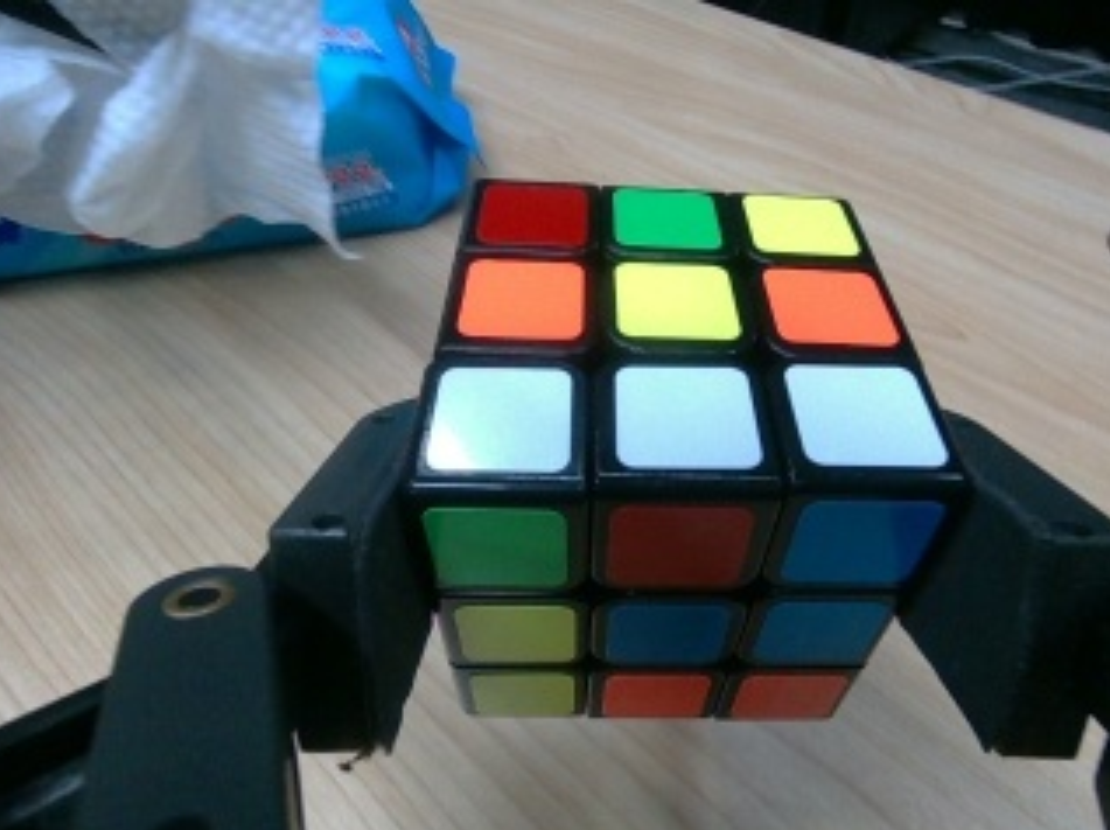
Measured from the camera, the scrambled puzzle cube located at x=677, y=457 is 6.7 cm away.
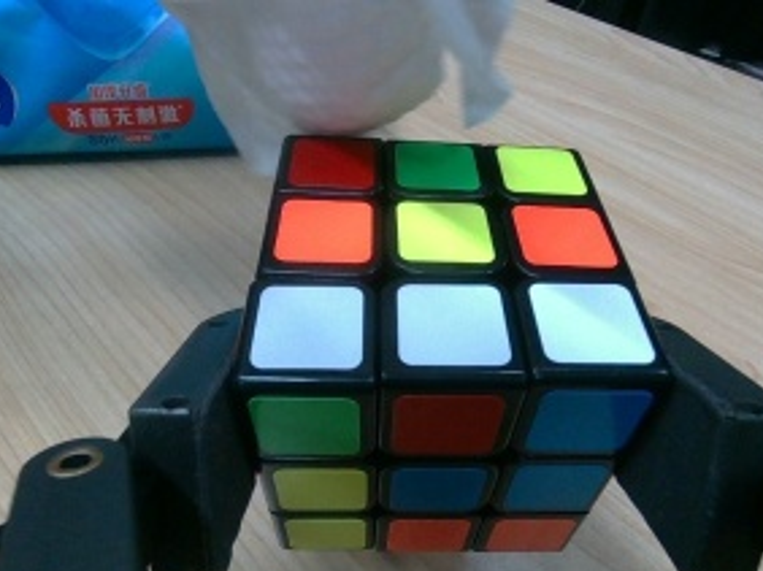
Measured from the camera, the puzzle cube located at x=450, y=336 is 7.6 cm away.
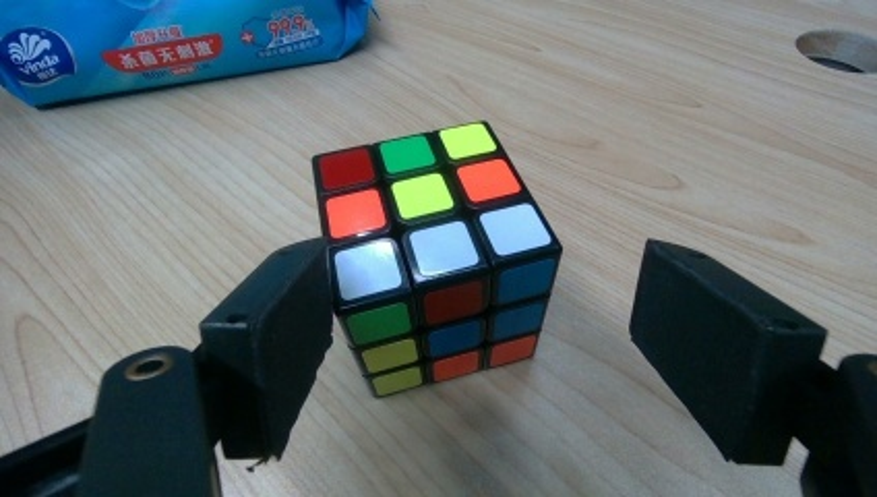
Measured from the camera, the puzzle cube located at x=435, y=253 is 9.0 cm away.
